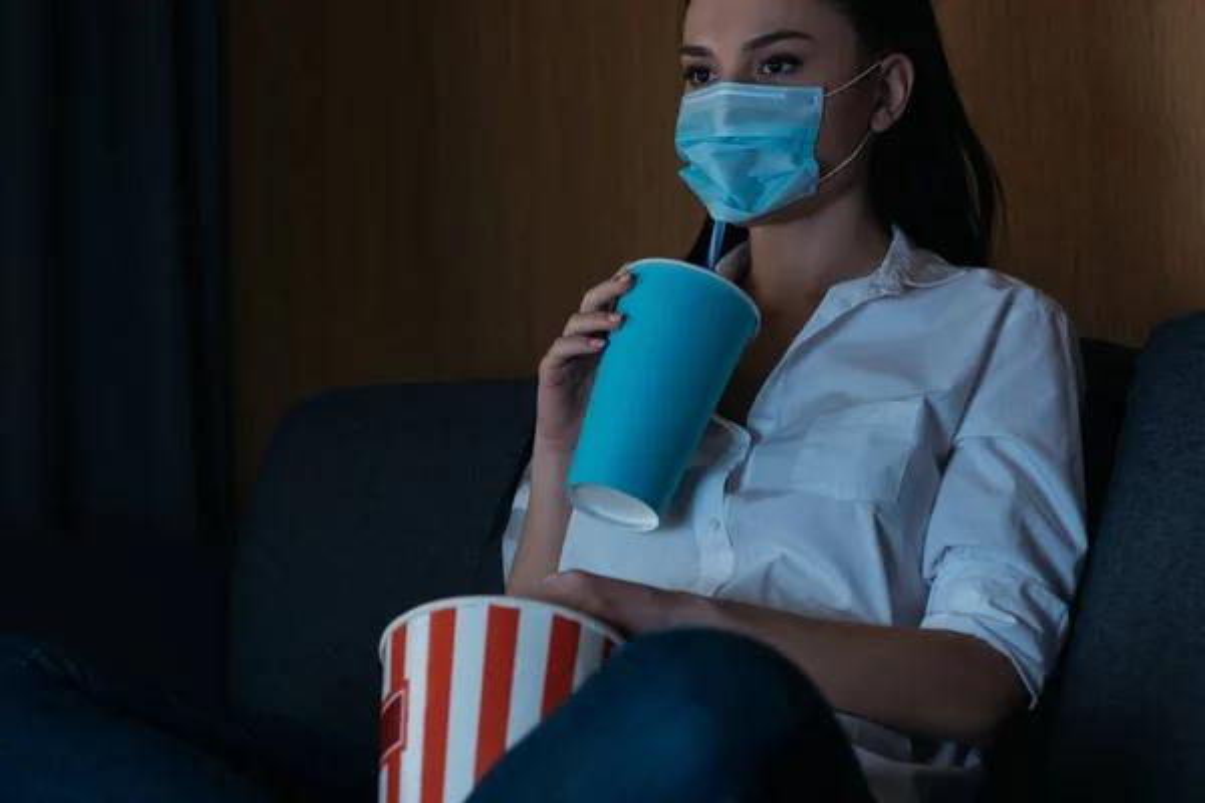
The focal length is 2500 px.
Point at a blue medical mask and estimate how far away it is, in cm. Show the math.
Position in the image: (754, 147)
Endpoints: (681, 173), (880, 65)
Apparent size = √((880 − 681)² + (173 − 65)²) = 226 px
Actual size ≈ 15.8 cm
Depth = focal length × actual size ÷ apparent size = 2500 × 15.8 ÷ 226 = 174.8 cm
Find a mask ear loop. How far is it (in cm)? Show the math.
Position in the image: (868, 133)
Endpoints: (832, 177), (880, 59)
Apparent size = √((880 − 832)² + (177 − 59)²) = 127 px
Actual size ≈ 9.1 cm
Depth = focal length × actual size ÷ apparent size = 2500 × 9.1 ÷ 127 = 179.1 cm
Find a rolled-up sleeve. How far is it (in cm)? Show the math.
Position in the image: (1015, 498)
Endpoints: (1031, 703), (1035, 298)
Apparent size = √((1035 − 1031)² + (703 − 298)²) = 405 px
Actual size ≈ 26.2 cm
Depth = focal length × actual size ÷ apparent size = 2500 × 26.2 ÷ 405 = 161.7 cm
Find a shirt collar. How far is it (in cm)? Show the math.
Position in the image: (882, 280)
Endpoints: (719, 265), (965, 270)
Apparent size = √((965 − 719)² + (270 − 265)²) = 246 px
Actual size ≈ 17.3 cm
Depth = focal length × actual size ÷ apparent size = 2500 × 17.3 ÷ 246 = 175.8 cm
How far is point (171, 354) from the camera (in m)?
2.49
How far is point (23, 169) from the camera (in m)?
2.35
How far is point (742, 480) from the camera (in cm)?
171.0
